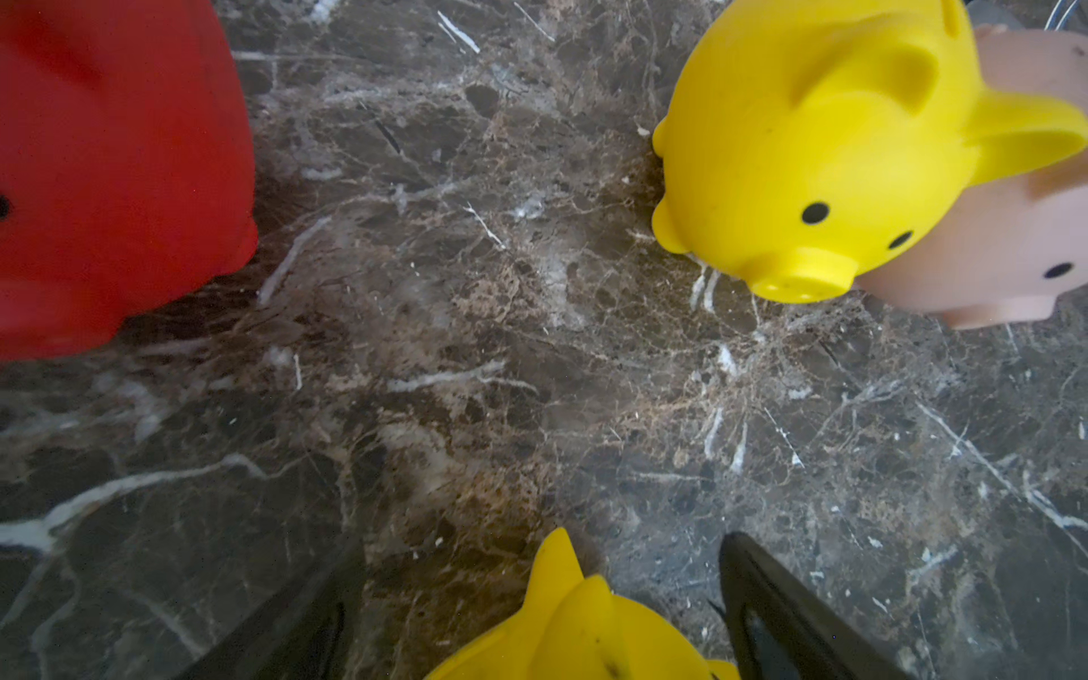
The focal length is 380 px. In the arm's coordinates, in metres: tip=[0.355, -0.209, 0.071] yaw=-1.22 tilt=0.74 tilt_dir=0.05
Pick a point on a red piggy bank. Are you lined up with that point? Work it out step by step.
Red piggy bank: at (126, 145)
Where the gripper would land if it went straight down: (500, 510)
Gap right in the picture ≈ -0.089 m
Gap up in the picture ≈ 0.082 m
Picture right, in the arm's axes = (cos(yaw), sin(yaw)) = (cos(-1.22), sin(-1.22)) = (0.344, -0.939)
Picture up, in the arm's axes = (-sin(yaw), cos(yaw)) = (0.939, 0.344)
Move = gap right × picture right + gap up × picture up = -0.089 × (0.344, -0.939) + 0.082 × (0.939, 0.344) = (0.046, 0.112) m
New position = tip + move = (0.355, -0.209) + (0.046, 0.112) = (0.401, -0.097) m
Distance to move = √(0.046² + 0.112²) = 0.121 m
Lined up (within 0.02 m)? 0.121 ≥ 0.02, so no
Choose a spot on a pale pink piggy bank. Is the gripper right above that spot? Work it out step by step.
Pale pink piggy bank: at (953, 281)
Where the gripper would land if it went straight down: (500, 510)
Gap right in the picture ≈ 0.190 m
Gap up in the picture ≈ 0.087 m
Picture right, in the arm's axes = (cos(yaw), sin(yaw)) = (cos(-1.22), sin(-1.22)) = (0.344, -0.939)
Picture up, in the arm's axes = (-sin(yaw), cos(yaw)) = (0.939, 0.344)
Move = gap right × picture right + gap up × picture up = 0.190 × (0.344, -0.939) + 0.087 × (0.939, 0.344) = (0.147, -0.148) m
New position = tip + move = (0.355, -0.209) + (0.147, -0.148) = (0.502, -0.357) m
Distance to move = √(0.147² + (-0.148)²) = 0.209 m
Lined up (within 0.02 m)? 0.209 ≥ 0.02, so no
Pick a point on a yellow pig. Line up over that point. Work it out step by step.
Yellow pig: at (829, 131)
Where the gripper would land if it went straight down: (500, 510)
Gap right in the picture ≈ 0.083 m
Gap up in the picture ≈ 0.109 m
Picture right, in the arm's axes = (cos(yaw), sin(yaw)) = (cos(-1.22), sin(-1.22)) = (0.344, -0.939)
Picture up, in the arm's axes = (-sin(yaw), cos(yaw)) = (0.939, 0.344)
Move = gap right × picture right + gap up × picture up = 0.083 × (0.344, -0.939) + 0.109 × (0.939, 0.344) = (0.131, -0.040) m
New position = tip + move = (0.355, -0.209) + (0.131, -0.040) = (0.486, -0.249) m
Distance to move = √(0.131² + (-0.040)²) = 0.137 m
Lined up before the move (within 0.02 m)? 0.137 ≥ 0.02, so no
